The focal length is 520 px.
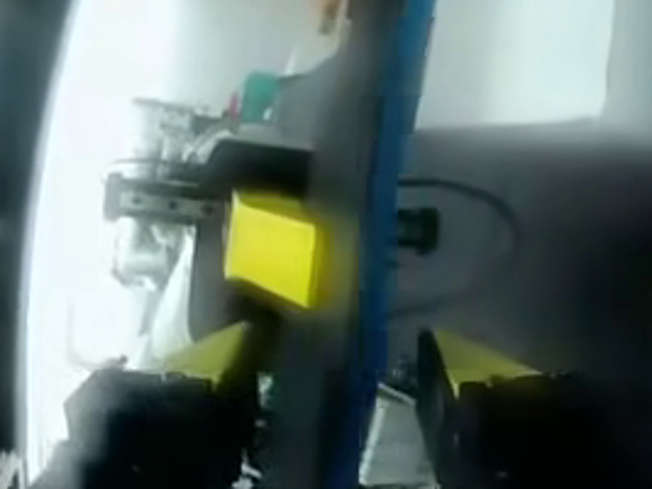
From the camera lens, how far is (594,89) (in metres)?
0.368

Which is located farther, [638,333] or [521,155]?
[521,155]

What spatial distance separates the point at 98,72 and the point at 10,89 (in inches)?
35.63

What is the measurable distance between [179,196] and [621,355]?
423 millimetres

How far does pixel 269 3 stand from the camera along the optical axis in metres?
4.374

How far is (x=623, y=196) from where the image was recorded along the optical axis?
44.5 cm

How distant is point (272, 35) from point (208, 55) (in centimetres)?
62.2

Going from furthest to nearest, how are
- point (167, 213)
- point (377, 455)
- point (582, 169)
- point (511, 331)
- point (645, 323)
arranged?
point (377, 455)
point (511, 331)
point (582, 169)
point (645, 323)
point (167, 213)

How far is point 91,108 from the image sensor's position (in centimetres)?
420.9

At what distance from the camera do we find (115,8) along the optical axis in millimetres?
4083

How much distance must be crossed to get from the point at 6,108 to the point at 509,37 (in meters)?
4.831

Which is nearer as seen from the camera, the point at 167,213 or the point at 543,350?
the point at 167,213

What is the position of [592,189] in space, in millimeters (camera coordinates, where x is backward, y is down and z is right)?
(-493, -48, 281)

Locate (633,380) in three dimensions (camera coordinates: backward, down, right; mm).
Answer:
(-407, 139, 278)

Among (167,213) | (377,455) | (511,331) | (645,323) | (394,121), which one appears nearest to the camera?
(394,121)

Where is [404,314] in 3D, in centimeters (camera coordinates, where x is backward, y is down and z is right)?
(-90.0, 12.5, 13.5)

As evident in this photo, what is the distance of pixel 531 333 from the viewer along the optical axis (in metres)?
0.568

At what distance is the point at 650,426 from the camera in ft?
1.236

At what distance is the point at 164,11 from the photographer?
4177 millimetres

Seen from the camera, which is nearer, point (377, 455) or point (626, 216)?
point (626, 216)

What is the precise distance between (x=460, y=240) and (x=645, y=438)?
42.5 cm

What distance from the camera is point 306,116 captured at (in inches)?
75.53

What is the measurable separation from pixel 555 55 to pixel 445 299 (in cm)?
43.7
